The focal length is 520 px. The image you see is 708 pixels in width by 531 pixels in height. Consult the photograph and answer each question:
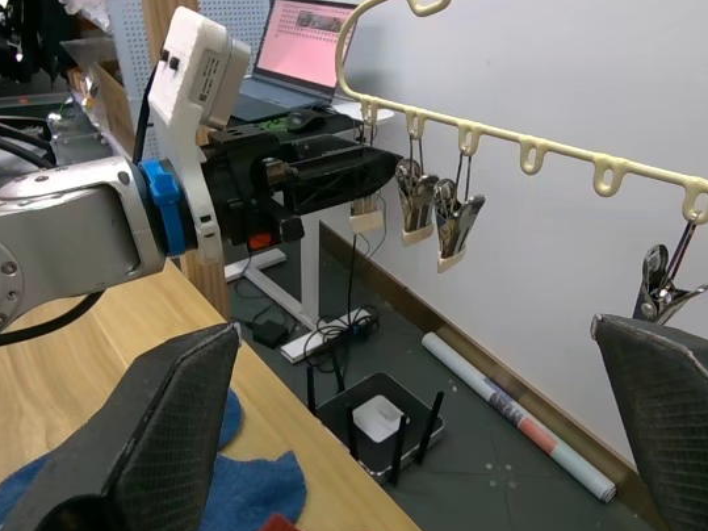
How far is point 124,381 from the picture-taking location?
0.077 meters

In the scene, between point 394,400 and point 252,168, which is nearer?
point 252,168

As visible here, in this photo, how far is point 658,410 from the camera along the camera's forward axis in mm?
81

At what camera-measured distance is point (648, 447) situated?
0.274ft

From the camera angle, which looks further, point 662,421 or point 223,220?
point 223,220

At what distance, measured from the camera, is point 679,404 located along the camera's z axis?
0.245ft

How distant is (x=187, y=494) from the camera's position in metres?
0.077

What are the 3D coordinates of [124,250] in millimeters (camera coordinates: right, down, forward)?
(-112, -7, 255)

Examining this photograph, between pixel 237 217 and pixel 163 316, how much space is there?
0.299m

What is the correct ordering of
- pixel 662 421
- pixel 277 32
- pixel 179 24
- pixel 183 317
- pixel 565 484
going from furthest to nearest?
1. pixel 277 32
2. pixel 565 484
3. pixel 183 317
4. pixel 179 24
5. pixel 662 421

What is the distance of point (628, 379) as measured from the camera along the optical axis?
0.299 feet

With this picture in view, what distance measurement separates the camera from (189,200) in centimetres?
25.3

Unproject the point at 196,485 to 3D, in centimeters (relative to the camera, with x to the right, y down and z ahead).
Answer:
(-2.5, 3.5, 8.0)

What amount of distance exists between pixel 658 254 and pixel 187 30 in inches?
9.12

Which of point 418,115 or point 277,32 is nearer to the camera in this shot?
point 418,115

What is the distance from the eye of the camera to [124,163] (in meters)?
0.250

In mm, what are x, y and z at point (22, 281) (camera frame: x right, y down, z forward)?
(-146, 7, 230)

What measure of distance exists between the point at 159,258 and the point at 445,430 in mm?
1035

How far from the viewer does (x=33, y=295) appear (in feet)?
0.774

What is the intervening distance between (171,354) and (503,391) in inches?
49.48

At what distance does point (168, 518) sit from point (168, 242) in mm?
210

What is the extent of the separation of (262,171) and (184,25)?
0.247 ft

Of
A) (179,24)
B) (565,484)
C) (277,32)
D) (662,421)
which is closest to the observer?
(662,421)
